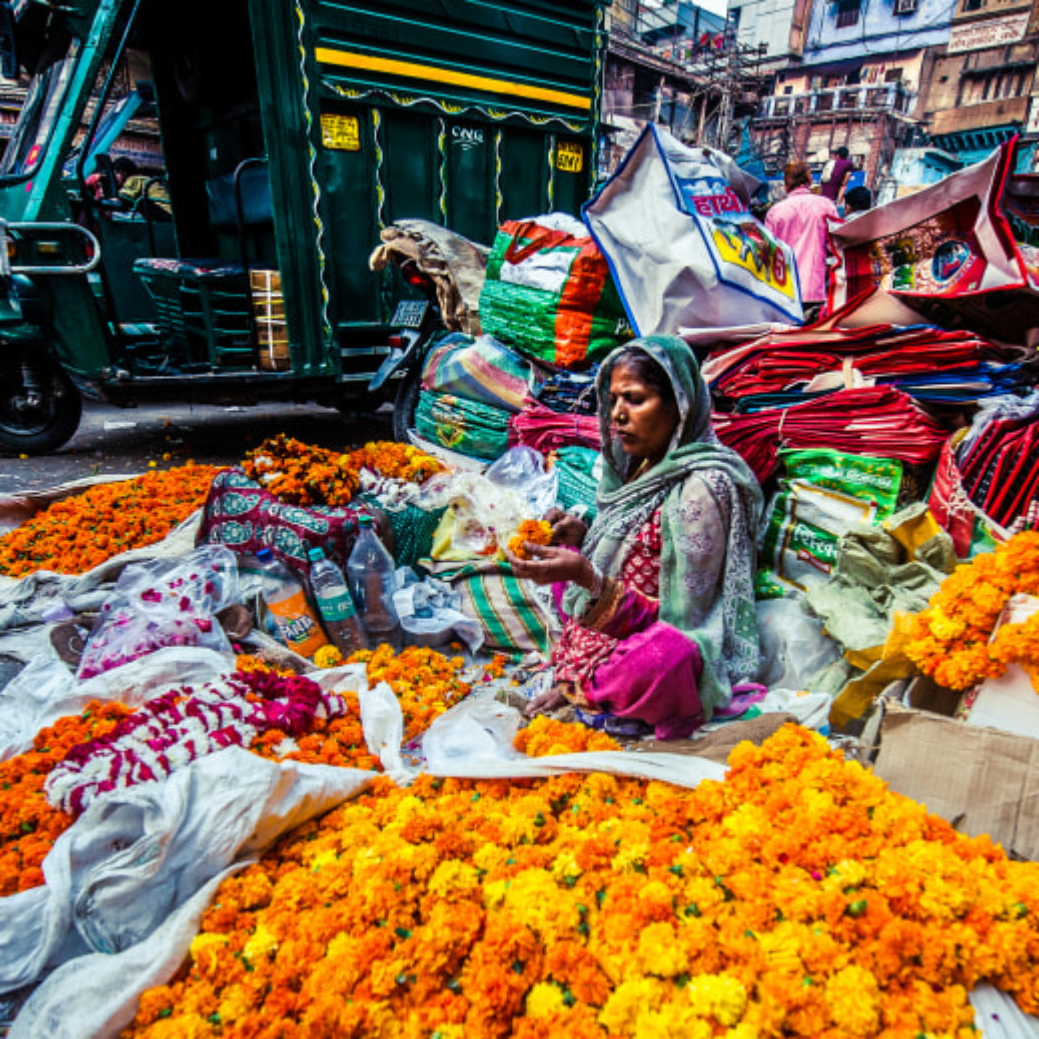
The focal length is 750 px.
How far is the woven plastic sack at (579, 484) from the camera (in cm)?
408.6
